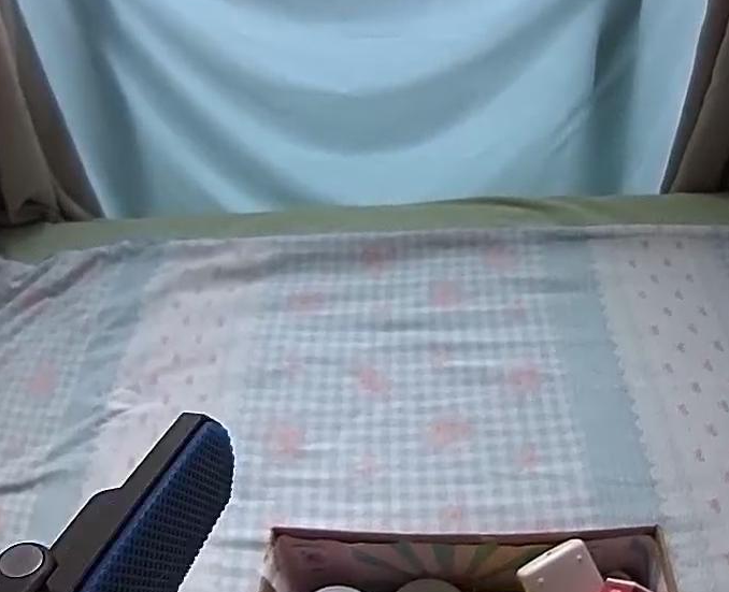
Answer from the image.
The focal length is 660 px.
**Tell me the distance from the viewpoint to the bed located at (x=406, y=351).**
The bed located at (x=406, y=351) sits about 78.4 cm away.

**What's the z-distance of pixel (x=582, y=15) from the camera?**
Pixel (x=582, y=15) sits about 99.2 cm away.

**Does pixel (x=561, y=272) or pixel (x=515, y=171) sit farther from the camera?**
It would be pixel (x=515, y=171).

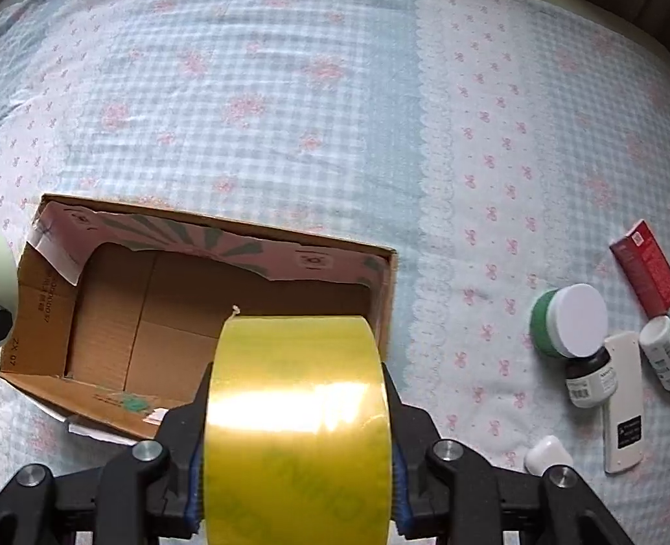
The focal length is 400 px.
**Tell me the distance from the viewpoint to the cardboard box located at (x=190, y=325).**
The cardboard box located at (x=190, y=325) sits about 36.5 cm away.

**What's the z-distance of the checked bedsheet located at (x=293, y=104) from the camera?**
The checked bedsheet located at (x=293, y=104) sits about 42.5 cm away.

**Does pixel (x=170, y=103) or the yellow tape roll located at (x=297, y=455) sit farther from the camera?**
It would be pixel (x=170, y=103).

